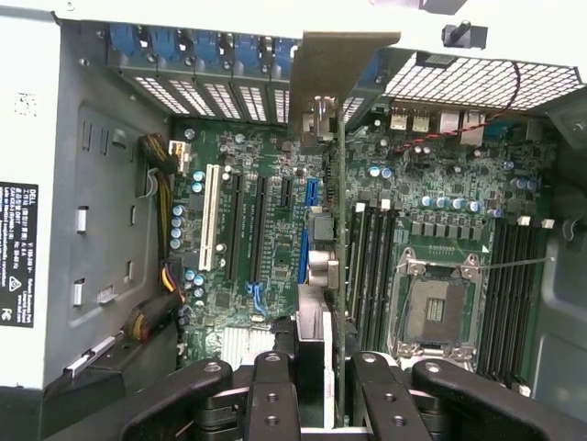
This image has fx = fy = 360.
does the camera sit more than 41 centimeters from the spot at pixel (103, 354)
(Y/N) N
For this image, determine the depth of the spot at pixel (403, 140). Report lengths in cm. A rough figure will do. 30 centimeters
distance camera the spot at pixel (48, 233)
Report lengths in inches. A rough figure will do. 6 inches
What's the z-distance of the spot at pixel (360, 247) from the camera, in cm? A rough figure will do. 30 centimeters
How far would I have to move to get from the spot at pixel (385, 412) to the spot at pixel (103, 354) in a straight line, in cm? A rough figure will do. 19 centimeters
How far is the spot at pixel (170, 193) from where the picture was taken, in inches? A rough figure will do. 11 inches
